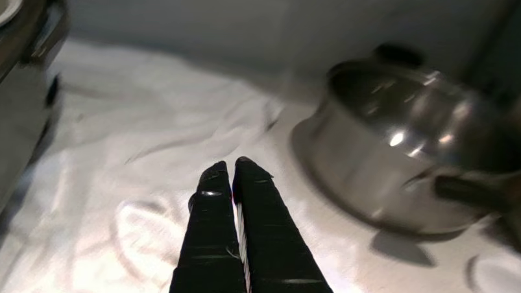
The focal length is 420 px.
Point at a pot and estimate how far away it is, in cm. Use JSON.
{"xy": [370, 160], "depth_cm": 46.2}
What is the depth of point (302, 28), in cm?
65.3
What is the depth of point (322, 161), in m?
0.522
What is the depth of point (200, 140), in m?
0.537
